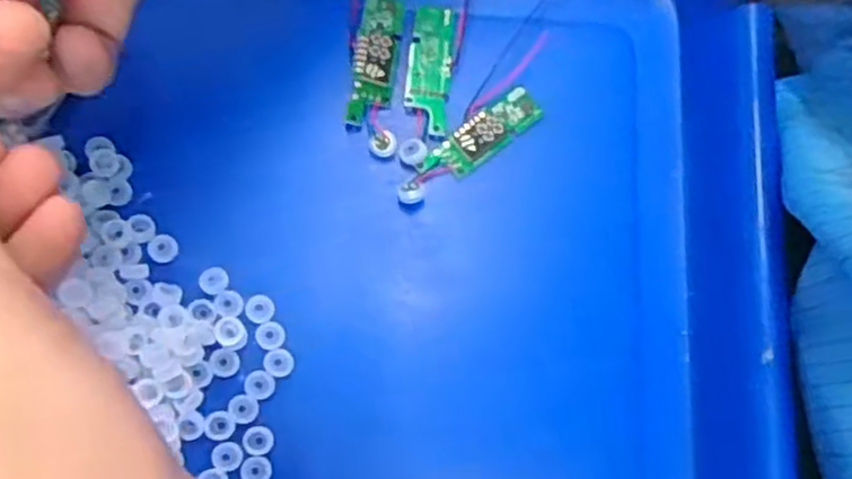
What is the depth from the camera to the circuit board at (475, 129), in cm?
23.7
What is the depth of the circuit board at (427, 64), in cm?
23.9
